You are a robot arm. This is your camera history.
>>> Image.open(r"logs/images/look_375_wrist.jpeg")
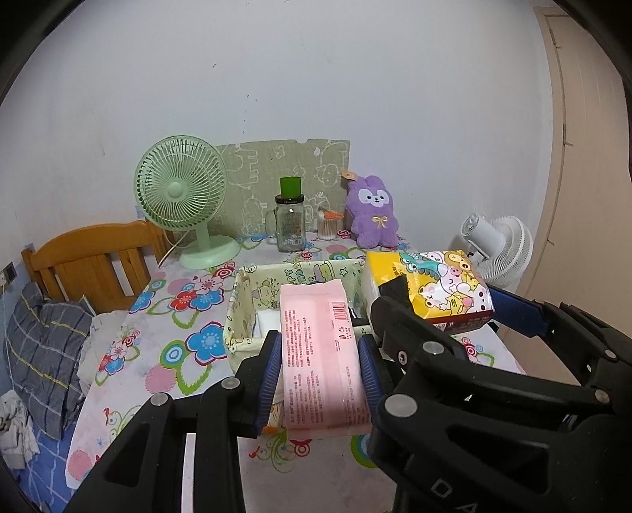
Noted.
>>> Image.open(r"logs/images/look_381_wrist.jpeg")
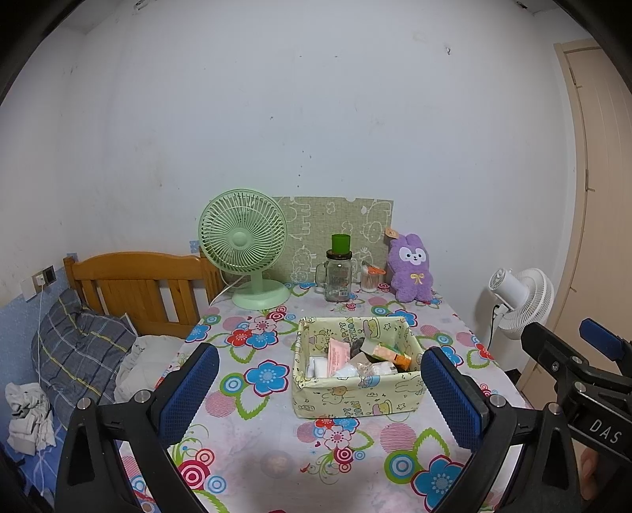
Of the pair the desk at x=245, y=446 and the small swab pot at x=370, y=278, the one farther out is the small swab pot.
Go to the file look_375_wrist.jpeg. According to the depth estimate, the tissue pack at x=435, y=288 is 12 centimeters from the camera.
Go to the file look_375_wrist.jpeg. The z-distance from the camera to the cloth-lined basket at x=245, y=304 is 34 centimeters.
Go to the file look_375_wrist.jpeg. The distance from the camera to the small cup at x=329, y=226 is 68 centimeters.
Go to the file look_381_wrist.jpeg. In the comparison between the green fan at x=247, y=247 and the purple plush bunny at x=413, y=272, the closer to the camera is the green fan.
